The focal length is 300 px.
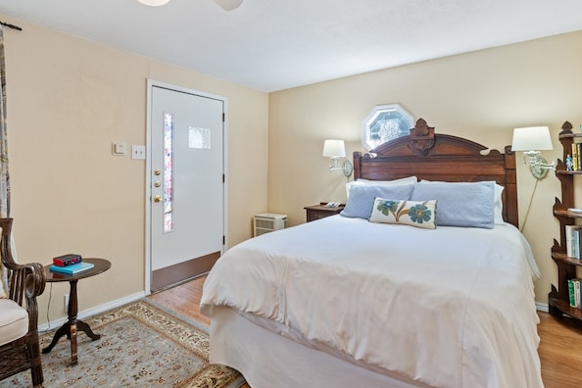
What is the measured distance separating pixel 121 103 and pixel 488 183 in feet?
11.1

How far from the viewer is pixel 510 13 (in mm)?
2178

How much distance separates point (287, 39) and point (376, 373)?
253 centimetres

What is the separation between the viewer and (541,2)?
204 centimetres

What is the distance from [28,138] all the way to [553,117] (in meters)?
4.26

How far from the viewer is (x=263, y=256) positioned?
1.73 metres

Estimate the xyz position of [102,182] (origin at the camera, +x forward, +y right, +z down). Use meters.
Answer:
(2.76, -1.69, -0.10)

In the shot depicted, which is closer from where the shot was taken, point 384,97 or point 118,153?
point 118,153

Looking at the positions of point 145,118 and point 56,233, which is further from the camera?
point 145,118

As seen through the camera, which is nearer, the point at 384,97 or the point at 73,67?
the point at 73,67

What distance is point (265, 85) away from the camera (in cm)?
406

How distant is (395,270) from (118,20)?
261cm

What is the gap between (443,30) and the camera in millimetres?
2461

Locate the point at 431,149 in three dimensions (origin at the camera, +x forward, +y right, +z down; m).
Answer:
(3.07, 1.44, -0.46)

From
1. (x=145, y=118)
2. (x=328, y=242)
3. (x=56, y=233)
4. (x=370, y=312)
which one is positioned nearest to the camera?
(x=370, y=312)

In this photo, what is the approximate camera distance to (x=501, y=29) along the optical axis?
95.7 inches

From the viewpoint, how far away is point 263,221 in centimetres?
420

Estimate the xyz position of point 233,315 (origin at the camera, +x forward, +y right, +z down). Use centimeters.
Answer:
(183, -34, 72)

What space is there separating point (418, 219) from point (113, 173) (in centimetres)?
273

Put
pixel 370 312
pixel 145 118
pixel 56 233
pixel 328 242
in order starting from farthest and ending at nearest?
1. pixel 145 118
2. pixel 56 233
3. pixel 328 242
4. pixel 370 312

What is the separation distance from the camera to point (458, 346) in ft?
3.58

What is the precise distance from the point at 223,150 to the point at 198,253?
1.29 metres

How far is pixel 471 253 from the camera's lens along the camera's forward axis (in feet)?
5.30
